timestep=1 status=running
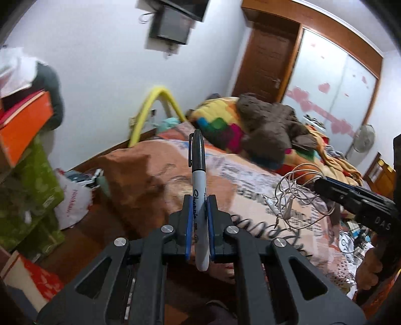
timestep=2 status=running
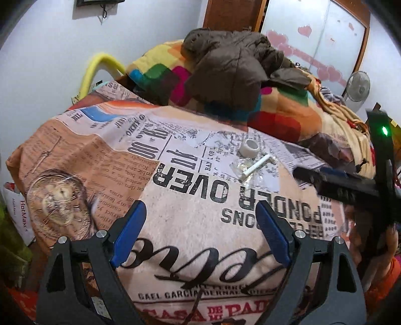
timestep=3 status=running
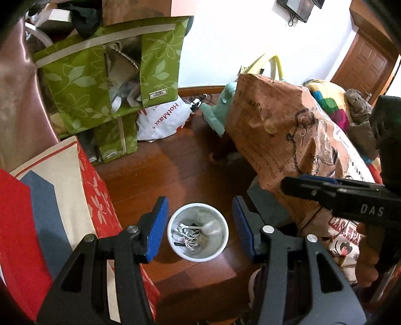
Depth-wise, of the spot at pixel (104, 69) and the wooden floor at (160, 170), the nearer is the spot at pixel (104, 69).
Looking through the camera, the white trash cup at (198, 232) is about 57.0 cm away.
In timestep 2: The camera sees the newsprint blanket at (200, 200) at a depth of 22.1 cm.
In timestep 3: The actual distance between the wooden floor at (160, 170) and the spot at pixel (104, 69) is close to 51.0 cm.
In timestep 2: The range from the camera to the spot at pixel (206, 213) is 20.9 cm.
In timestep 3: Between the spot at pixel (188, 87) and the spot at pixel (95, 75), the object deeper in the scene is the spot at pixel (188, 87).
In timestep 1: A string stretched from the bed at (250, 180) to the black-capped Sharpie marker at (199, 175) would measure 46.9 cm.
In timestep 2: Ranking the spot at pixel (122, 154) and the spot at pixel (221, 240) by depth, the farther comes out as the spot at pixel (122, 154).
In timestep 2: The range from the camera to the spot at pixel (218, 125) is 35.6 cm.
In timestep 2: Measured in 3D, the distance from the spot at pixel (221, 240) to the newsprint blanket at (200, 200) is 6.7 cm.
